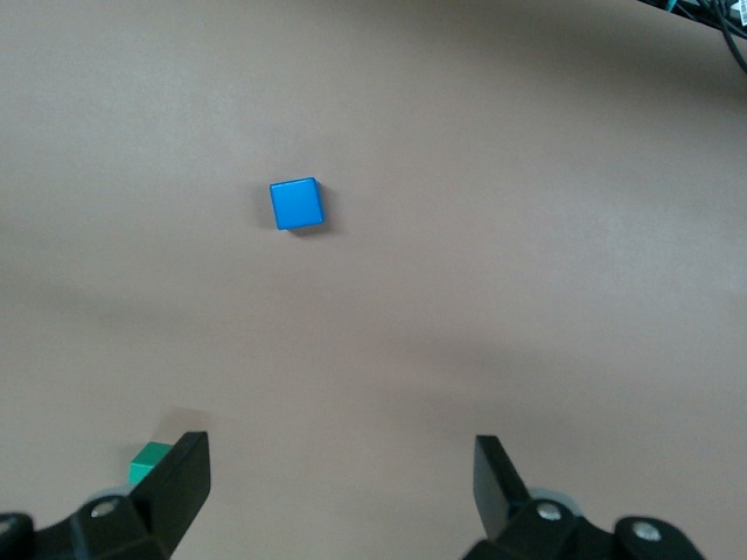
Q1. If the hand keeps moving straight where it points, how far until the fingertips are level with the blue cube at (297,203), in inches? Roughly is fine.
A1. 13 inches or so.

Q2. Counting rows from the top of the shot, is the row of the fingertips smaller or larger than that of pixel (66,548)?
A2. The row number is smaller for the fingertips.

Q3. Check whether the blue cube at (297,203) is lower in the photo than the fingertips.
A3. No.

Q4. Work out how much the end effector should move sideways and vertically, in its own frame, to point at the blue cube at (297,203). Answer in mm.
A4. Move 72 millimetres left and 106 millimetres up.

